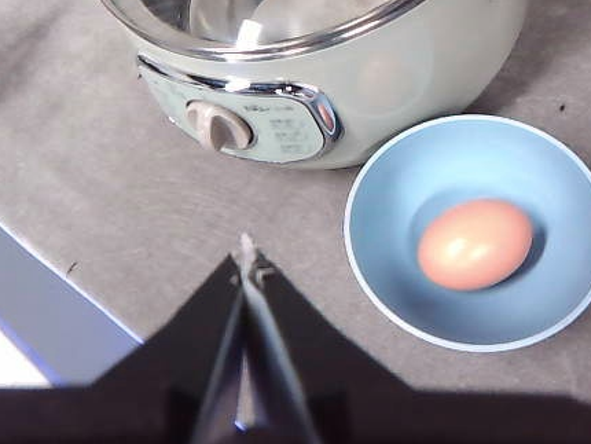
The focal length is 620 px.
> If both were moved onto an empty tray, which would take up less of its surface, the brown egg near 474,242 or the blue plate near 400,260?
the brown egg
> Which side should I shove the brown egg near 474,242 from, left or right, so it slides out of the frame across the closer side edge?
left
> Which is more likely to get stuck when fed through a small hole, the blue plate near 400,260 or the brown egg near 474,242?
the blue plate
